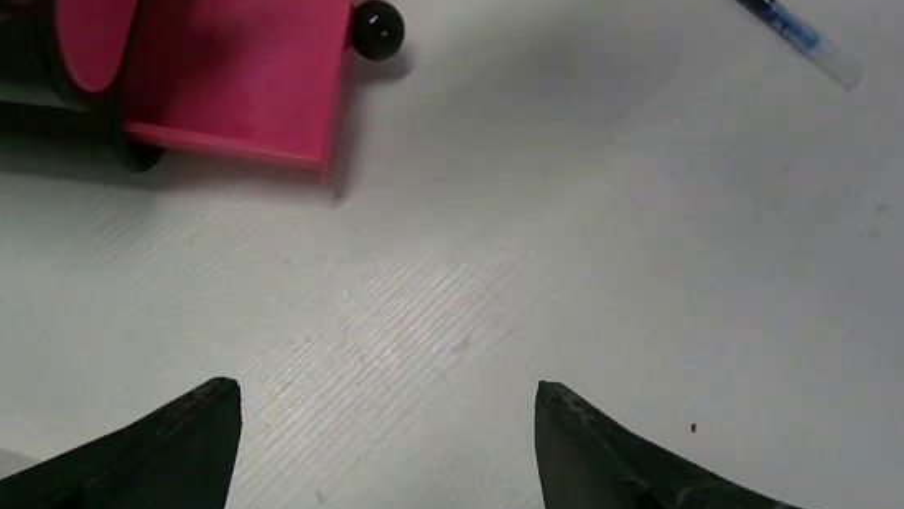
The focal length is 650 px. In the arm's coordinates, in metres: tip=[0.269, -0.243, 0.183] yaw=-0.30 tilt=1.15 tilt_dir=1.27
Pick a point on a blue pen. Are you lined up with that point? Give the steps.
Blue pen: pixel (812, 45)
Going straight down, the gripper lands at: (397, 451)
Error right in the image ≈ 0.234 m
Error up in the image ≈ 0.227 m
Image right, in the arm's axes = (cos(yaw), sin(yaw)) = (cos(-0.30), sin(-0.30)) = (0.955, -0.296)
Image up, in the arm's axes = (-sin(yaw), cos(yaw)) = (0.296, 0.955)
Move = error right * image right + error up * image up = 0.234 * (0.955, -0.296) + 0.227 * (0.296, 0.955) = (0.291, 0.148) m
Target = tip + move = (0.269, -0.243) + (0.291, 0.148) = (0.560, -0.095) m
Distance to move = sqrt(0.291^2 + 0.148^2) = 0.326 m
Lined up (within 0.02 m)? 0.326 >= 0.02, so no
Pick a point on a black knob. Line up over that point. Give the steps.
Black knob: pixel (377, 32)
Going straight down, the gripper lands at: (397, 451)
Error right in the image ≈ -0.012 m
Error up in the image ≈ 0.212 m
Image right, in the arm's axes = (cos(yaw), sin(yaw)) = (cos(-0.30), sin(-0.30)) = (0.955, -0.296)
Image up, in the arm's axes = (-sin(yaw), cos(yaw)) = (0.296, 0.955)
Move = error right * image right + error up * image up = -0.012 * (0.955, -0.296) + 0.212 * (0.296, 0.955) = (0.051, 0.206) m
Target = tip + move = (0.269, -0.243) + (0.051, 0.206) = (0.320, -0.037) m
Distance to move = sqrt(0.051^2 + 0.206^2) = 0.212 m
Lined up before moving (within 0.02 m)? 0.212 >= 0.02, so no
